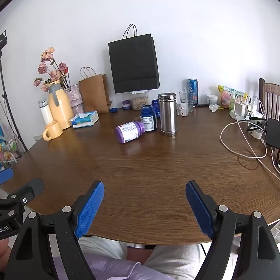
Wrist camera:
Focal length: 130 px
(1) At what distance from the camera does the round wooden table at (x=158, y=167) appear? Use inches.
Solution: I'd estimate 13.6 in.
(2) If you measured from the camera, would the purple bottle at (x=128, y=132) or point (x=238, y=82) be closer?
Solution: The purple bottle at (x=128, y=132) is the nearer one.
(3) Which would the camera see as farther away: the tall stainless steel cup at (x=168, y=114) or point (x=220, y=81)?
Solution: point (x=220, y=81)
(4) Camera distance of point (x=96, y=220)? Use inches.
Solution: About 9.1 in from the camera.
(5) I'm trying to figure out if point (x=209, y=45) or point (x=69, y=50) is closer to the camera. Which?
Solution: Going with point (x=209, y=45).
